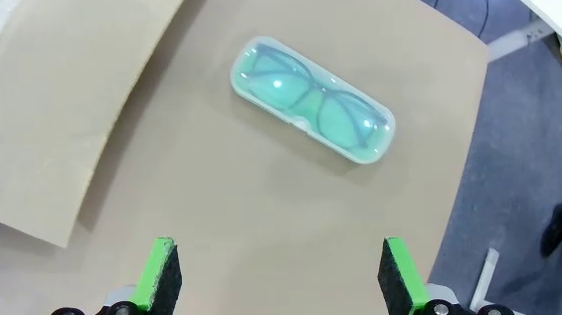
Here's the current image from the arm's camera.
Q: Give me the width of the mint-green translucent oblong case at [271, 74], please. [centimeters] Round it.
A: 6 cm
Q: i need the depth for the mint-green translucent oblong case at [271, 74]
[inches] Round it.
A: 13 in
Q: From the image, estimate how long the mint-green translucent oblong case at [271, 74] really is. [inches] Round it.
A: 6 in
